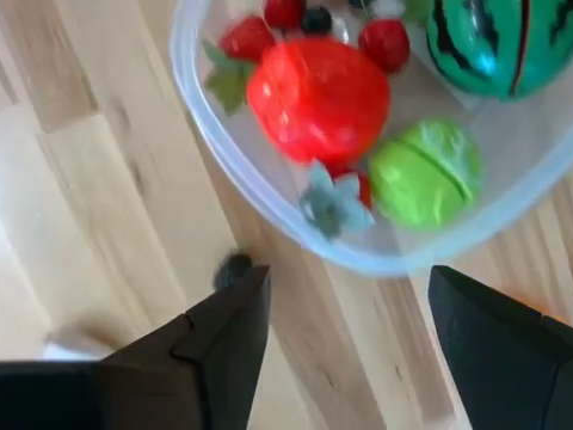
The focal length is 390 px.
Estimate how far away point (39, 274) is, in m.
0.240
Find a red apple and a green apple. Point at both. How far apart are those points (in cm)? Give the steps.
Red apple: at (322, 98), depth ≈ 15.4 cm
Green apple: at (426, 177), depth ≈ 17.2 cm
Gap across the image ≈ 5.5 cm
Depth gap = 17.2 - 15.4 = 1.8 cm
Distance = √(gap across the image² + depth gap²) = √(5.5² + 1.8²) = 5.8 cm
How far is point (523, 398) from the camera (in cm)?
6.7
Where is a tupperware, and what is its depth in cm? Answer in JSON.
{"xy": [408, 244], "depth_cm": 22.3}
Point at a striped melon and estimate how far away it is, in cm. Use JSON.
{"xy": [509, 44], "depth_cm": 14.8}
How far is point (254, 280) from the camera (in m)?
0.094
